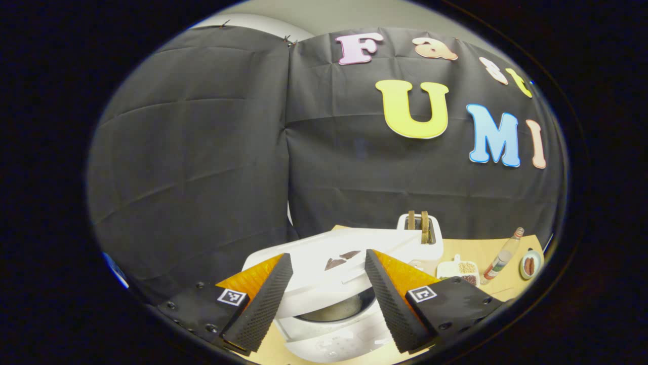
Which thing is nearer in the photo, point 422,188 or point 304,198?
point 422,188

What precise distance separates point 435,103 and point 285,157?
0.874 metres

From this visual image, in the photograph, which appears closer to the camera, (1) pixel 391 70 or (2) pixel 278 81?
(1) pixel 391 70

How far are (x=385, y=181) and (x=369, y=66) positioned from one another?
0.684m

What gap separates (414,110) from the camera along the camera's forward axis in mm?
565

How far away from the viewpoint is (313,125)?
0.812 metres

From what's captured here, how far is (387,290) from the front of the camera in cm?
7.8

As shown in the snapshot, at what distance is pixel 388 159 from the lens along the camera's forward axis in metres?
0.679

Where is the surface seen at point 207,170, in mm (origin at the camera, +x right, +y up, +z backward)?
(-537, 75, -582)

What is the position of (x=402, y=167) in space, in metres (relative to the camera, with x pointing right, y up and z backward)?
(0.339, 0.089, -0.656)

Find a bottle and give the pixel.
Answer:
(503,253)

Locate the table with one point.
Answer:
(481, 251)

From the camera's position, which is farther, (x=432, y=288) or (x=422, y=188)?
(x=422, y=188)

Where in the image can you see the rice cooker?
[334, 324]

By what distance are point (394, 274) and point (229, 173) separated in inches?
31.12

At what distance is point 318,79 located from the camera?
29.07 inches

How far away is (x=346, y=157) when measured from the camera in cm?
76.8

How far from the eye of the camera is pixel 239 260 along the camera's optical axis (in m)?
0.727

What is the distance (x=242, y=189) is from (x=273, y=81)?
0.751 metres

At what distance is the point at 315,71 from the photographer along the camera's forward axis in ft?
2.418

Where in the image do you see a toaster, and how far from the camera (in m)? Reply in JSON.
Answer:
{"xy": [435, 246], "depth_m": 0.323}
